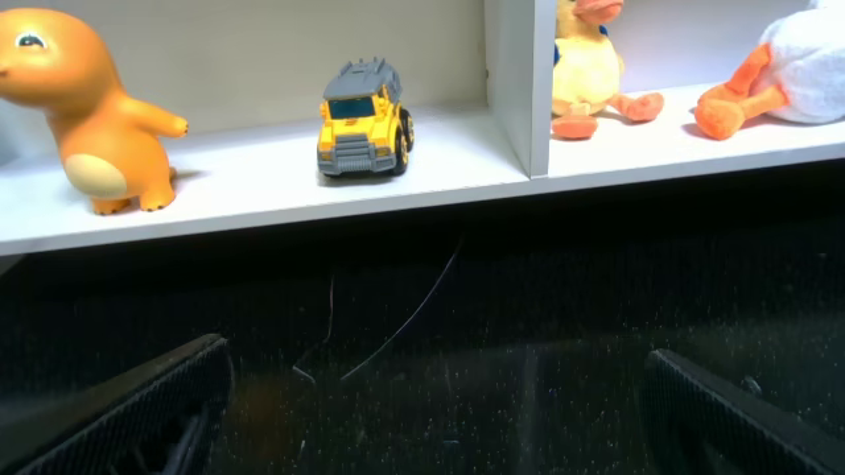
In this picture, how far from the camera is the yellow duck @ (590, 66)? 33.1 centimeters
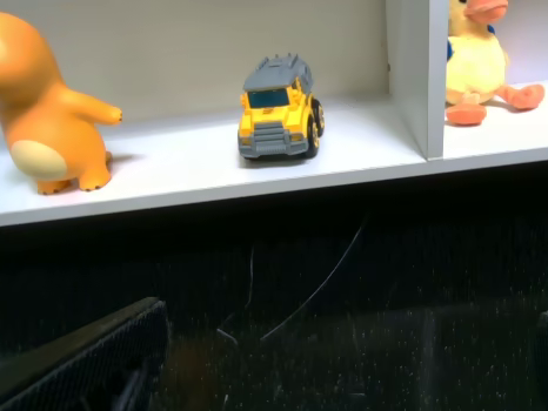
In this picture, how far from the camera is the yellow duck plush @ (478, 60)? 33.4 centimeters
